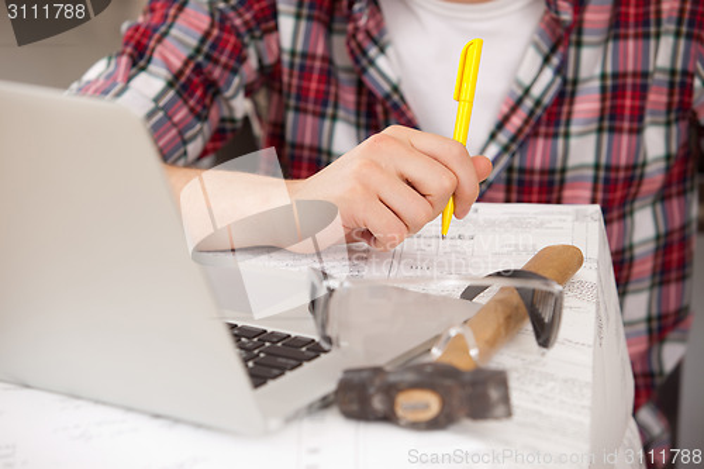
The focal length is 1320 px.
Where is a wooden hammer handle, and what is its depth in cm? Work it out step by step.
Position in the image: (510, 309)
Endpoints: (449, 364), (575, 247)
Size in pixels = √((575 - 449)² + (364 - 247)²) = 172 px
True size ≈ 10.7 cm
Distance = focal length · true size / size in pixels = 1320 · 10.7 / 172 = 82.1 cm
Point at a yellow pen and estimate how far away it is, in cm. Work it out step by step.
Position in the image: (463, 107)
Endpoints: (444, 238), (473, 40)
Size in pixels = √((473 - 444)² + (238 - 40)²) = 200 px
True size ≈ 15.0 cm
Distance = focal length · true size / size in pixels = 1320 · 15.0 / 200 = 99.0 cm
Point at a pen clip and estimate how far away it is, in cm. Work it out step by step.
Position in the image: (468, 71)
Endpoints: (462, 100), (475, 40)
Size in pixels = √((475 - 462)² + (100 - 40)²) = 61 px
True size ≈ 4.6 cm
Distance = focal length · true size / size in pixels = 1320 · 4.6 / 61 = 99.5 cm
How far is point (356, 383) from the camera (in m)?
0.733
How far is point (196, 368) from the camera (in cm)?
71.6
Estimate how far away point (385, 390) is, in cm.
72.5
